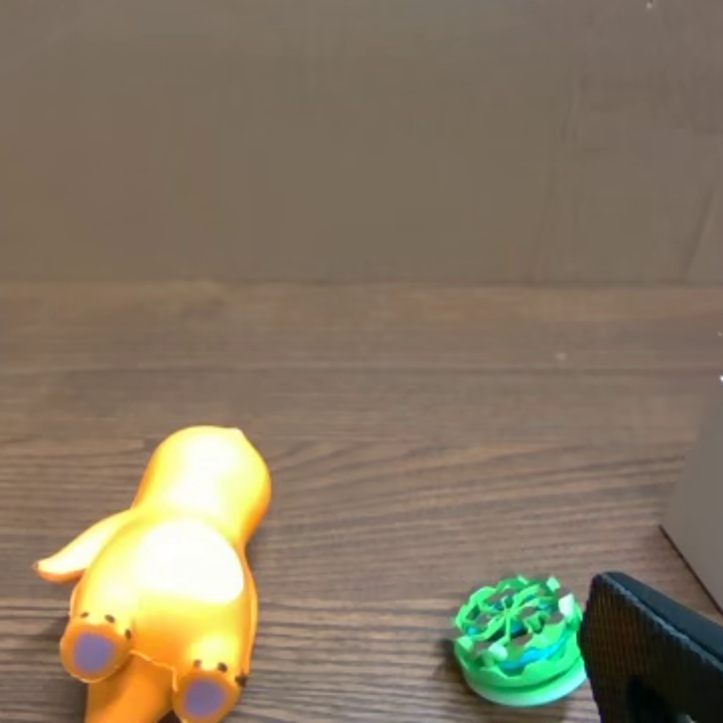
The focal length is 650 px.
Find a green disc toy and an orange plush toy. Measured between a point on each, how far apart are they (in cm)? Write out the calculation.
Green disc toy: pixel (519, 619), depth ~ 24.7 cm
Orange plush toy: pixel (157, 641), depth ~ 20.9 cm
Gap across the image ~ 13.1 cm
Depth gap = 24.7 - 20.9 = 3.8 cm
Straight-line distance = sqrt(gap across the image**2 + depth gap**2) = sqrt(13.1**2 + 3.8**2) = 13.6 cm
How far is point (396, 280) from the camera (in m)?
0.61
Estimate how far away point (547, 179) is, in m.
0.56
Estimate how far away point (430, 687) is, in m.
0.26
